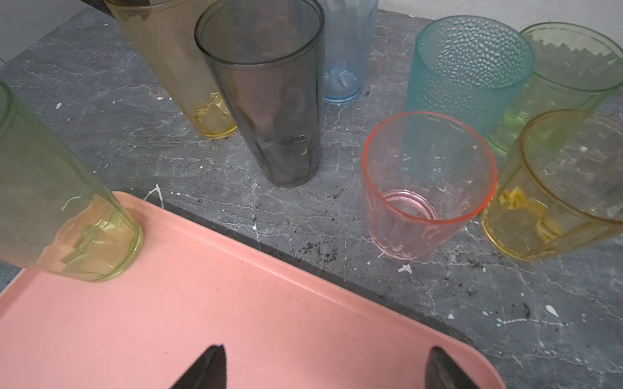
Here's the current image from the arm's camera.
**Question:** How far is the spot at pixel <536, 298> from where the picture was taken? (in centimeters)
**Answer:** 21.9 cm.

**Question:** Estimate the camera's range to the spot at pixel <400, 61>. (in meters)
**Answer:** 0.371 m.

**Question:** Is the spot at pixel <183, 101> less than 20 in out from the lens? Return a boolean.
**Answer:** True

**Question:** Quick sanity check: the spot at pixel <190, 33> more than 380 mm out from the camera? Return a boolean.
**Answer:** False

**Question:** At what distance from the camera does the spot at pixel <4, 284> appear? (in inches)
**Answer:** 10.4 in.

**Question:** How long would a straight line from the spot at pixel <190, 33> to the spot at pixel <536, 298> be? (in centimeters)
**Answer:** 33.3 cm.

